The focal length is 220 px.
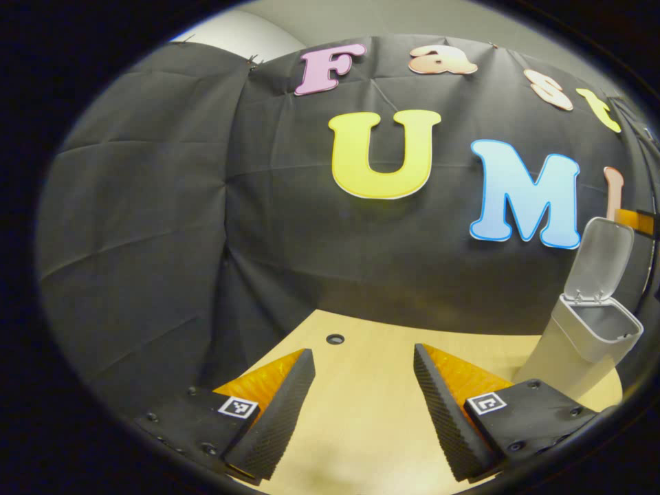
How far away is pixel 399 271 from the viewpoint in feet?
2.14

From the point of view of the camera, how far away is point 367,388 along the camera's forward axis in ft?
1.50

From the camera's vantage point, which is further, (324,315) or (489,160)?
(324,315)

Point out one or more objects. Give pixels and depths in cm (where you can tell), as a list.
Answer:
- pale wooden desktop (361, 385): 47.0 cm
- bin (581, 344)

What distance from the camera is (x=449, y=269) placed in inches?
22.81

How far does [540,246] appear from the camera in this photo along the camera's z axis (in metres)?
0.42

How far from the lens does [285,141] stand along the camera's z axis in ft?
2.44

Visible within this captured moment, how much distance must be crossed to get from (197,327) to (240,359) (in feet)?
1.13

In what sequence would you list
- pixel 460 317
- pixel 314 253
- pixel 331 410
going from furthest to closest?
pixel 314 253
pixel 460 317
pixel 331 410

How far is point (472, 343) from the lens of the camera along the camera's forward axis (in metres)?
0.56

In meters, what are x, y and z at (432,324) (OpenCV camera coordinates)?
(0.336, 0.293, 0.635)

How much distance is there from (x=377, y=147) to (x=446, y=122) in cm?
24.1

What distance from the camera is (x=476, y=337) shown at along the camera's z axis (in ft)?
1.94

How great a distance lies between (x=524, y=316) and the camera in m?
0.48

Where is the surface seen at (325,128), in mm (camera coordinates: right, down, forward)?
(-31, -471, 666)

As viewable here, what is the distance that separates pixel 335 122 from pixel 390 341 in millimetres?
861

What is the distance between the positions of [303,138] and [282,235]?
41.8cm

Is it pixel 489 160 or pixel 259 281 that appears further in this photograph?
pixel 259 281
